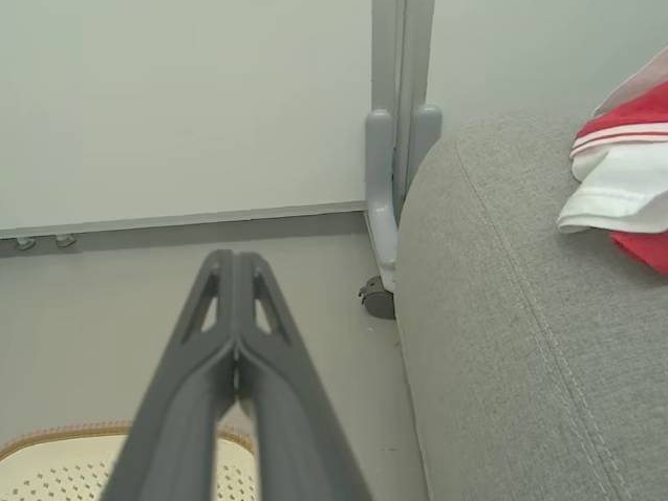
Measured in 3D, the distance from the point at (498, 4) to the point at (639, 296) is 0.523 m.
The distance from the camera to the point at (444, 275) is 0.432 m.
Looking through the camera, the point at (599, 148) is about 0.395 m away.
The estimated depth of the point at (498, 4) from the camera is 0.711 m.
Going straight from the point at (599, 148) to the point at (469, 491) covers 0.244 m.
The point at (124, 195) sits 0.831 m from the camera.
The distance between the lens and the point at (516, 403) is 0.321 m.
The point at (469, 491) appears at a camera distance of 0.351 m.
